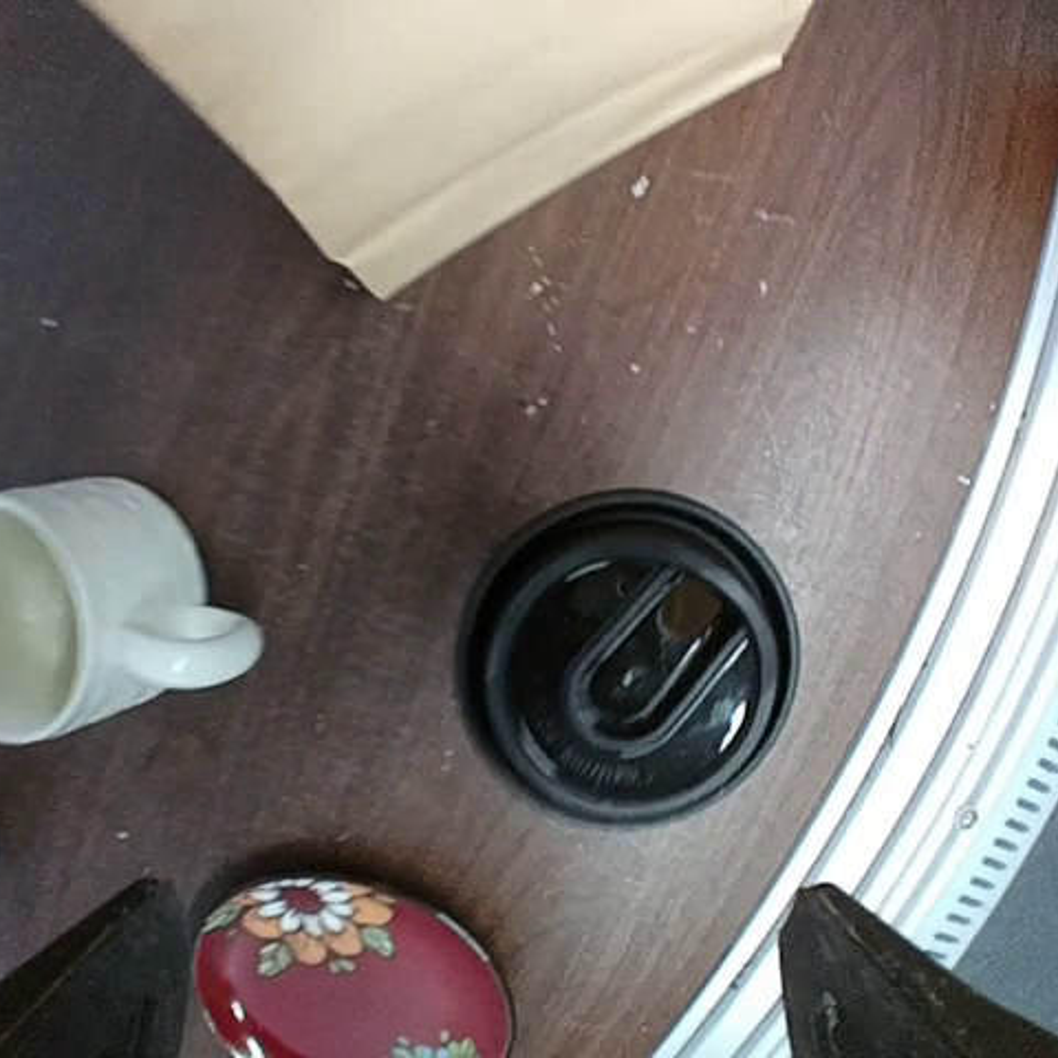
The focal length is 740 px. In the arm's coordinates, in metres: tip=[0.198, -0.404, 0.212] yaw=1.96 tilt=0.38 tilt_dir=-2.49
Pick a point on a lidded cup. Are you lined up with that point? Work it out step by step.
Lidded cup: at (629, 655)
Spot straight below the gripper: (519, 749)
Gap right in the image ≈ 0.026 m
Gap up in the image ≈ 0.024 m
Image right, in the arm's axes = (cos(yaw), sin(yaw)) = (cos(1.96), sin(1.96)) = (-0.379, 0.925)
Image up, in the arm's axes = (-sin(yaw), cos(yaw)) = (-0.925, -0.379)
Move = gap right * image right + gap up * image up = 0.026 * (-0.379, 0.925) + 0.024 * (-0.925, -0.379) = (-0.032, 0.015) m
Target = tip + move = (0.198, -0.404) + (-0.032, 0.015) = (0.166, -0.389) m
Length of the move = sqrt((-0.032)^2 + 0.015^2) = 0.035 m
Lined up (within 0.02 m)? 0.035 >= 0.02, so no
